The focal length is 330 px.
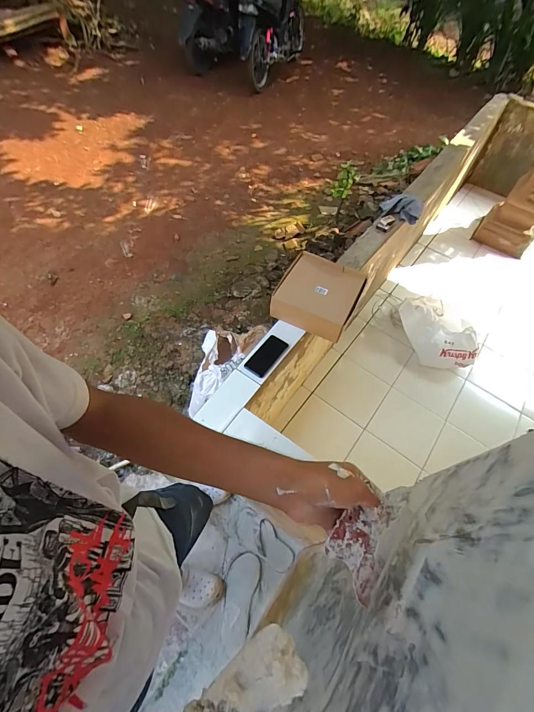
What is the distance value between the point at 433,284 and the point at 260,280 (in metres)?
1.105

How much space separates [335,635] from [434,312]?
5.932 ft

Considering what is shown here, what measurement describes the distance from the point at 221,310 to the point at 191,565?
4.371 ft

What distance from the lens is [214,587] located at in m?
1.196

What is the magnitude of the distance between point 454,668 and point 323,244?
244.6 centimetres

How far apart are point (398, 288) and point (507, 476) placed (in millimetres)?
1893

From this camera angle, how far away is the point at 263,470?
0.351m

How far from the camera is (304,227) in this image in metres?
2.693

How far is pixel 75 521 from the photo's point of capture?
34.1 centimetres

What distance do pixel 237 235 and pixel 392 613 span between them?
2557mm

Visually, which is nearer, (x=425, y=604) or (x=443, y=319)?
(x=425, y=604)

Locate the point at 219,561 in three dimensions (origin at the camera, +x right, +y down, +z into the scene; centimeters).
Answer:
(-18.5, 79.6, 127.5)

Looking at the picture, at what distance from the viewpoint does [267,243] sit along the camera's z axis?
259.5 centimetres

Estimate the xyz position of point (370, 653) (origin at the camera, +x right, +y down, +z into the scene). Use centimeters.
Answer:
(12.0, 34.7, 38.4)

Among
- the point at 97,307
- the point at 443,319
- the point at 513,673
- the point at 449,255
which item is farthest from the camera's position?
the point at 449,255

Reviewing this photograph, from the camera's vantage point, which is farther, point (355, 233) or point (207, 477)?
point (355, 233)

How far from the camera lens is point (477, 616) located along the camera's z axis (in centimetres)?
27.1

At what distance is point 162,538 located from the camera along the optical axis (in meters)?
0.522

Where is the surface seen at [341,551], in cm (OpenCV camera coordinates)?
(8.4, 21.9, 36.8)

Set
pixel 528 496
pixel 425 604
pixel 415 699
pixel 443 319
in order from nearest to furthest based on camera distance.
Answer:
pixel 415 699 < pixel 528 496 < pixel 425 604 < pixel 443 319

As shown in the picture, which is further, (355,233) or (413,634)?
(355,233)

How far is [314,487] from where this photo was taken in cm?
33.8

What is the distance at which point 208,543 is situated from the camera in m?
1.308
